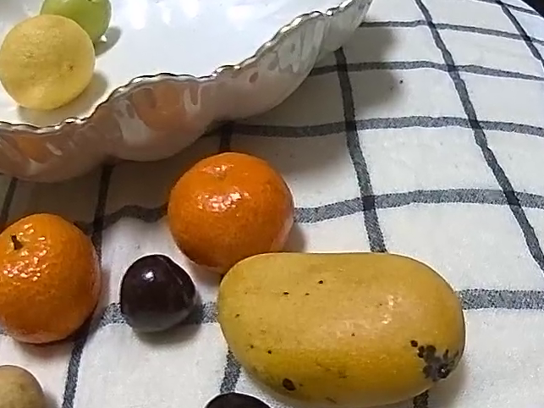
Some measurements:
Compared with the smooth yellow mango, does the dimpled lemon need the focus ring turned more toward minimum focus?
no
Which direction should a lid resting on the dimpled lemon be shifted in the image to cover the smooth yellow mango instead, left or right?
right
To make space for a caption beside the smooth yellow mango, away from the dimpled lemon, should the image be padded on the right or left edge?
right
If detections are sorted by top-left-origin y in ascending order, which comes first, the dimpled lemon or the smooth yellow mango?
the dimpled lemon
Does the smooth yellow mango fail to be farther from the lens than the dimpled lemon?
yes
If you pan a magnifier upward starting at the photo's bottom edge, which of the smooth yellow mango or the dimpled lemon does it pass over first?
the smooth yellow mango
